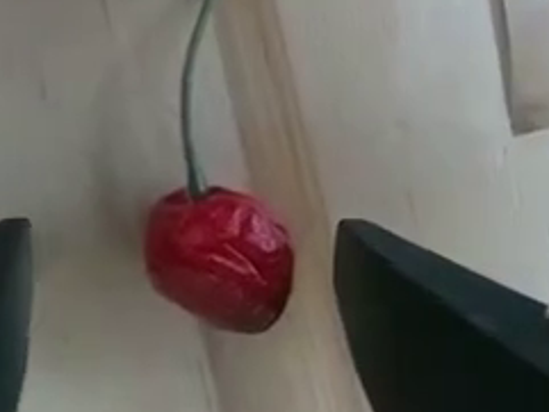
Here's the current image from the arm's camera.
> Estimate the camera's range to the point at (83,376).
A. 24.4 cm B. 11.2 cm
B. 11.2 cm
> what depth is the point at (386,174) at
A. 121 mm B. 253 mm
A. 121 mm
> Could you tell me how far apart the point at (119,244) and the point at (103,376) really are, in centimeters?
2.0 cm
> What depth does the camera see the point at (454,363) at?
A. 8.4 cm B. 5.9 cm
A. 8.4 cm
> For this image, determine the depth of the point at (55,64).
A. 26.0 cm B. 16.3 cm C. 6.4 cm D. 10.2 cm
D. 10.2 cm
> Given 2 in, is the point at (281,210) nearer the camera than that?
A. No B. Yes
A. No
